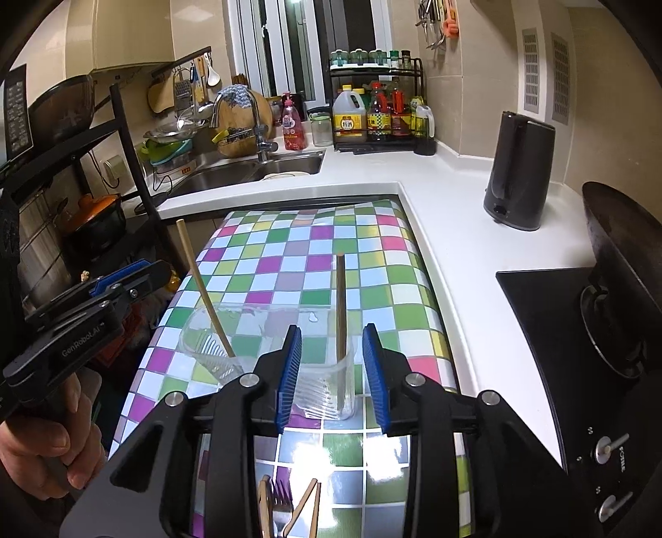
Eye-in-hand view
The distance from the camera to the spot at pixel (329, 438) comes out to 25.2 centimeters.
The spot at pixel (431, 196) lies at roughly 57.4 centimeters from the camera.
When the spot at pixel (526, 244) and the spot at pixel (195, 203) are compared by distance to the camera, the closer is the spot at pixel (526, 244).
